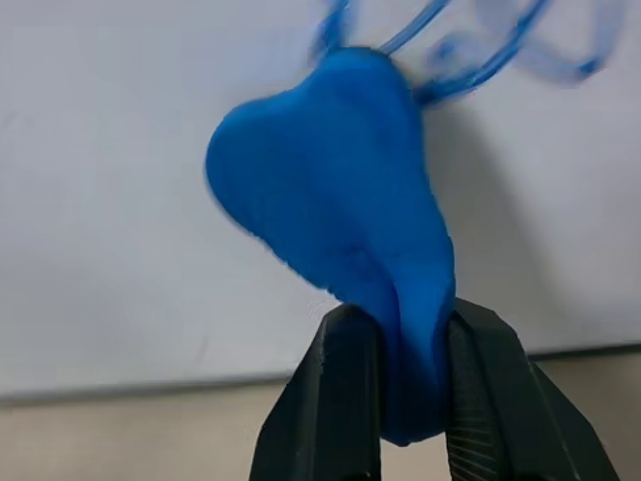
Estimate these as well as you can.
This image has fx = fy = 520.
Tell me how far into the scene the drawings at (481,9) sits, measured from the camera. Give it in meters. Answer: 0.081 metres
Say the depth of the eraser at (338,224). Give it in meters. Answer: 0.086 metres
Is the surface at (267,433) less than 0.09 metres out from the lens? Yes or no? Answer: yes
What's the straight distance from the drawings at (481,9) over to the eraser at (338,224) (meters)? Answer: 0.041 metres
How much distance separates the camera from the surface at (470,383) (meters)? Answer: 0.071 metres
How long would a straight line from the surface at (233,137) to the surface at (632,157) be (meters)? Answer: 0.077 metres
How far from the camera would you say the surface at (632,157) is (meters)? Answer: 0.099 metres
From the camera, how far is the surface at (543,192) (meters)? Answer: 0.105 metres
